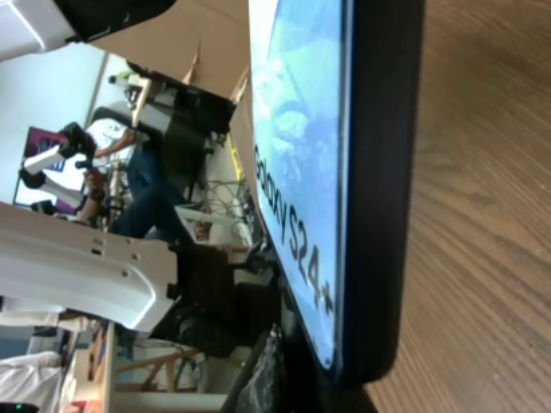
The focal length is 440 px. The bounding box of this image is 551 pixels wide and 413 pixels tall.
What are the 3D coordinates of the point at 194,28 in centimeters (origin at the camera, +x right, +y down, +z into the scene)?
(-14.7, -32.9, 80.4)

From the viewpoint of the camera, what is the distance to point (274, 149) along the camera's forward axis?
84mm

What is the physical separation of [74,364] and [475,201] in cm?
192.7

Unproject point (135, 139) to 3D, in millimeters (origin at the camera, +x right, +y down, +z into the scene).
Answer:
(-1136, -553, 3649)

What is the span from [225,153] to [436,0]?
124.19 inches

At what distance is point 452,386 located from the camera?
0.294 metres

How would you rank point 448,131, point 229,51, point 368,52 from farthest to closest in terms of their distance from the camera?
point 229,51
point 448,131
point 368,52

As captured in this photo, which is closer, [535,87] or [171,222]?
[535,87]

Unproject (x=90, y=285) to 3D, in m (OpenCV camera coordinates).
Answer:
(-0.138, 0.059, 0.340)

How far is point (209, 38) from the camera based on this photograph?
81.8 centimetres

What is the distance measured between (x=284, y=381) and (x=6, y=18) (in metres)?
0.211

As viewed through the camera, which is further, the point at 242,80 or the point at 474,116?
the point at 242,80

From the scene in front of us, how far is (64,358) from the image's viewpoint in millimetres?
2281

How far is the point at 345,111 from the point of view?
44 millimetres

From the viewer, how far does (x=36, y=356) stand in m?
2.290

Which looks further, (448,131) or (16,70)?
(16,70)

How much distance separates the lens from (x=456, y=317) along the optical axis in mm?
304

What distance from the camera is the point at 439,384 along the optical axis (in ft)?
0.999

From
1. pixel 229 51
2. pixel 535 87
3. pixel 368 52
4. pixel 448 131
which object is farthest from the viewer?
pixel 229 51

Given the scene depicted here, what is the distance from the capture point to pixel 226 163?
341.9 cm

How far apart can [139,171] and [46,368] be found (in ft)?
4.959

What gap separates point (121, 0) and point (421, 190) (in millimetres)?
267

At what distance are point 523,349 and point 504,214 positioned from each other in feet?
0.290
